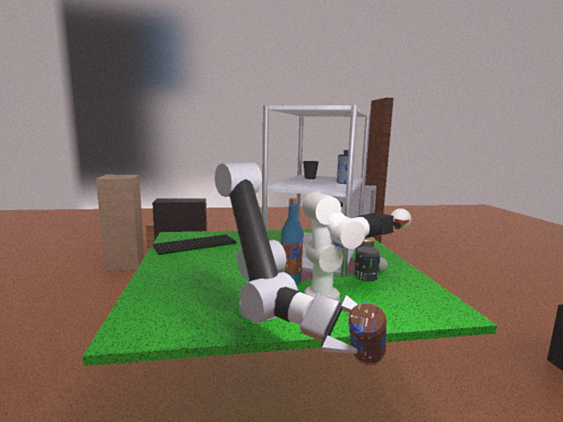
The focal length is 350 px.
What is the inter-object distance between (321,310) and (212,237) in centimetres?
101.2

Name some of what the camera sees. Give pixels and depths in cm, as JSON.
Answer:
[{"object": "bottle", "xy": [293, 243], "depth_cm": 118.8}, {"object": "cup", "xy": [310, 169], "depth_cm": 160.0}, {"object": "jar", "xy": [367, 264], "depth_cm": 125.0}]

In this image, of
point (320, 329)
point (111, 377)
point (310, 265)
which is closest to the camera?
point (320, 329)

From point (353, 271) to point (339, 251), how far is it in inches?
13.94

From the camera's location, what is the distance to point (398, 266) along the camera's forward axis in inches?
55.87

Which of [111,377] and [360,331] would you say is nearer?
[360,331]

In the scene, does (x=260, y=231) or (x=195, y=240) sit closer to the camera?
(x=260, y=231)

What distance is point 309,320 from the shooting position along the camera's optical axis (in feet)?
2.523

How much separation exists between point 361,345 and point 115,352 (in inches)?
22.54

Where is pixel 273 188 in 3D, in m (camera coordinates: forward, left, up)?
(1.330, 0.032, 0.085)

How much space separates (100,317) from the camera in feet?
7.605

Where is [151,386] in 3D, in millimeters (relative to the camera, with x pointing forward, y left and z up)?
(1706, 631, -854)

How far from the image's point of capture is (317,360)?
1927 millimetres

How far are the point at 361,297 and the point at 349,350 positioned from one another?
1.450ft

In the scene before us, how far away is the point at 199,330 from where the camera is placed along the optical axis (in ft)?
3.062

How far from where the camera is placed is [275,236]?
1808 millimetres

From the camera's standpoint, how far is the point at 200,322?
38.27 inches

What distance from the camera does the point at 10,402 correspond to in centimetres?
158.8
